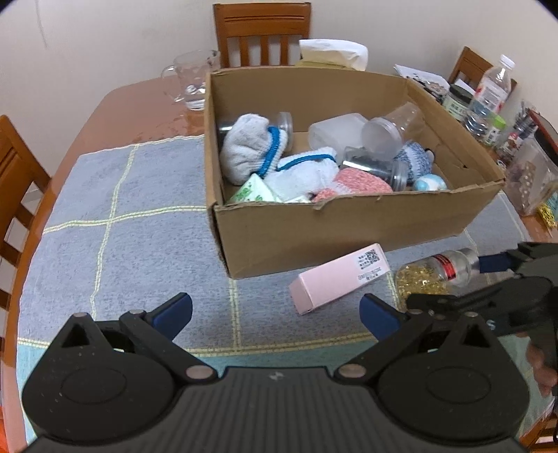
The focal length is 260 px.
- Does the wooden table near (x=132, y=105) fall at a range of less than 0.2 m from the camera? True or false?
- false
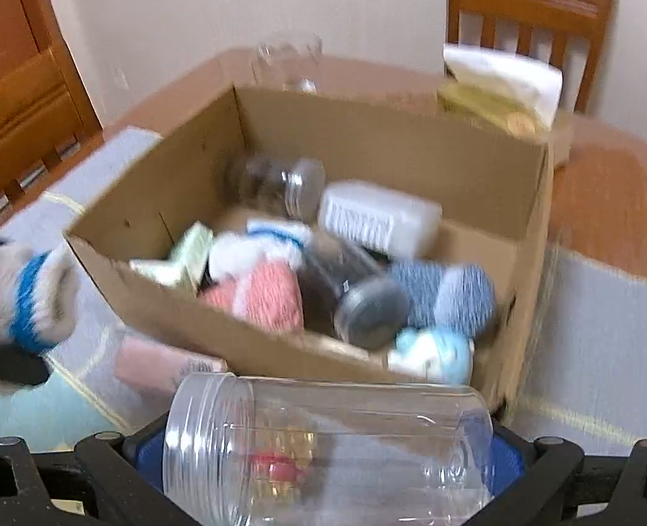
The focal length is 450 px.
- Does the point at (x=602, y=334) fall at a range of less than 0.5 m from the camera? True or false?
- true
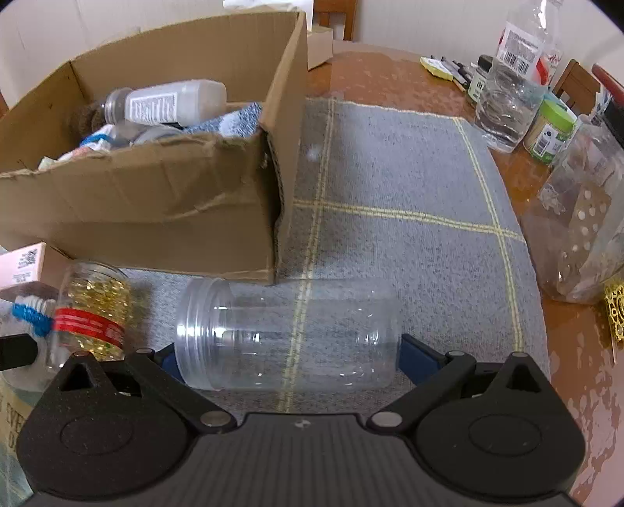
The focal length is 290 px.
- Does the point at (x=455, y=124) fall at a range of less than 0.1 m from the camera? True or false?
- false
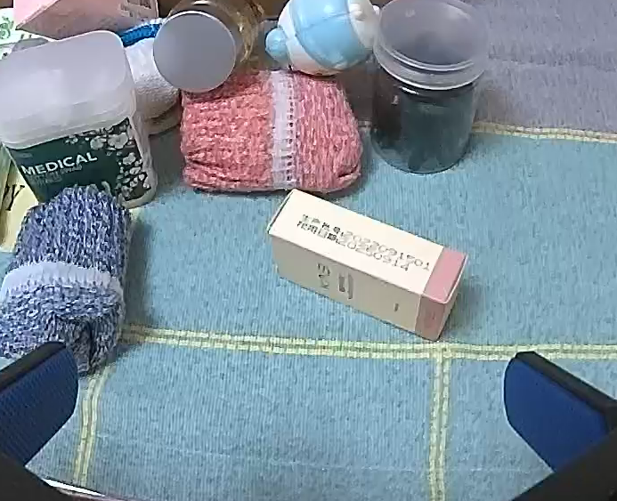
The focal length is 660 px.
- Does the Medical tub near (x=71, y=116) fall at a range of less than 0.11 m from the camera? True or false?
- false
